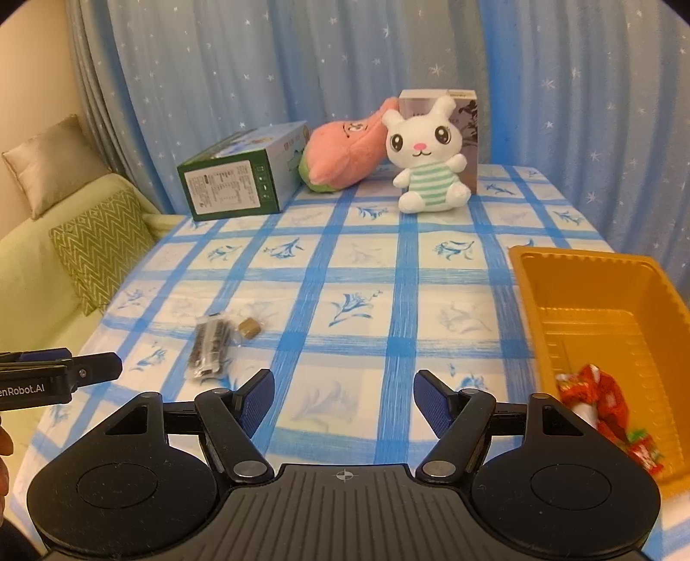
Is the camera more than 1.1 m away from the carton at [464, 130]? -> No.
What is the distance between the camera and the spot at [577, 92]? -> Around 0.447 m.
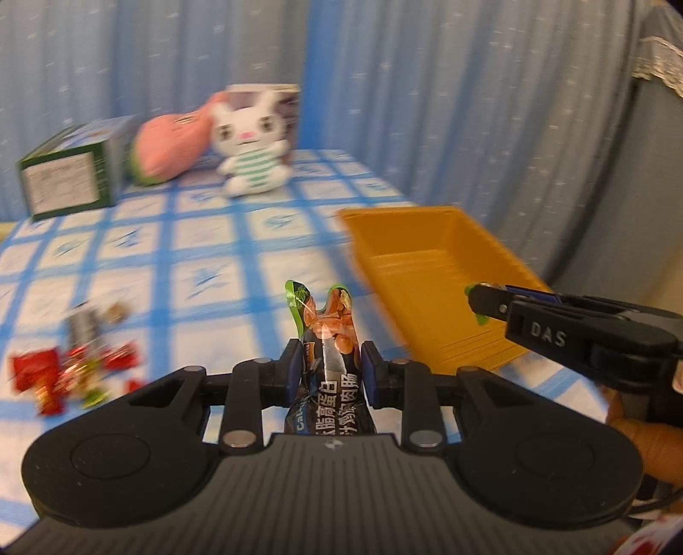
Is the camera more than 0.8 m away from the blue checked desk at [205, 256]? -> No.
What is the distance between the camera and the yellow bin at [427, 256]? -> Around 0.476 m.
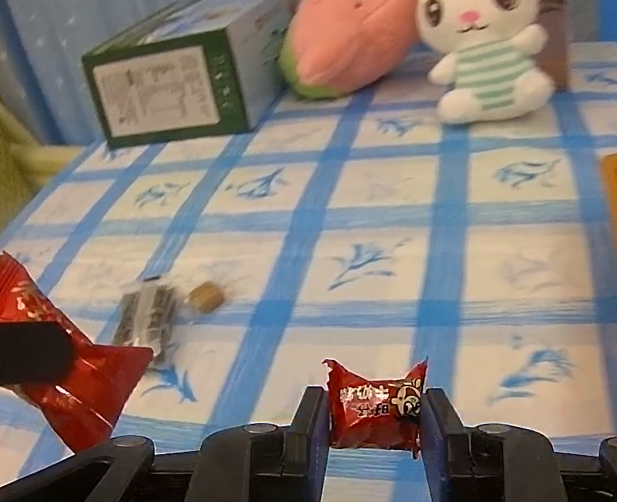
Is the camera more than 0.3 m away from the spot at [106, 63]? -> Yes.
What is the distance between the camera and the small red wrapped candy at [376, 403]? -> Around 0.139 m.
